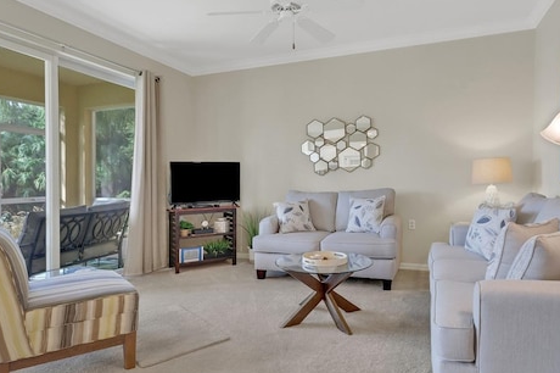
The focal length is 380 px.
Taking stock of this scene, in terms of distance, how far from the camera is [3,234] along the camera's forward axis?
1954mm

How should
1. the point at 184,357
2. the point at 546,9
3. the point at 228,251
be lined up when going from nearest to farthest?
the point at 184,357, the point at 546,9, the point at 228,251

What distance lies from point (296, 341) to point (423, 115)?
3.02m

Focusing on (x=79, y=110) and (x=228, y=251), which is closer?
(x=79, y=110)

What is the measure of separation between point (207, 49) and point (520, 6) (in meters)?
3.34

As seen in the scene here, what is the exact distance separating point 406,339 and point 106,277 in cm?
193

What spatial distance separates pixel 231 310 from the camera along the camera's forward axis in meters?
3.08

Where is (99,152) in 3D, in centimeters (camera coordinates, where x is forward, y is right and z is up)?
(433, -198, 36)

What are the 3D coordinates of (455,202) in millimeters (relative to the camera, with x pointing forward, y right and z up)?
(4147, 1952, -185)

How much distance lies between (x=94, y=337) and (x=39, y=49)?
2.73 m

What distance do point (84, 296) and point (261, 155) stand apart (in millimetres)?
3352

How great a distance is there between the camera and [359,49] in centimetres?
456

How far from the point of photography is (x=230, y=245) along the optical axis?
194 inches

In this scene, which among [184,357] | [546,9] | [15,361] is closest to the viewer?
[15,361]

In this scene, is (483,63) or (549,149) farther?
(483,63)

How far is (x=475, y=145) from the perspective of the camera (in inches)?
160

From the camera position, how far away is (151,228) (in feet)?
14.9

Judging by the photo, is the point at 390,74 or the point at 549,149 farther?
the point at 390,74

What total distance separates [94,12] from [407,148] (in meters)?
3.48

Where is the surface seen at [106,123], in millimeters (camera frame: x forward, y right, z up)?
(4441, -1943, 699)

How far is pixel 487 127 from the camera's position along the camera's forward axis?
4019mm

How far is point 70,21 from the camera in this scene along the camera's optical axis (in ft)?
12.3

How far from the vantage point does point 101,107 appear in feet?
14.4
